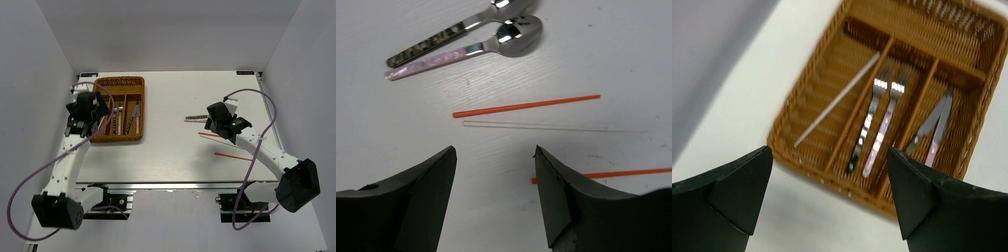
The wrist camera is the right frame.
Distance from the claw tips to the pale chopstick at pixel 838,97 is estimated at 24 centimetres.
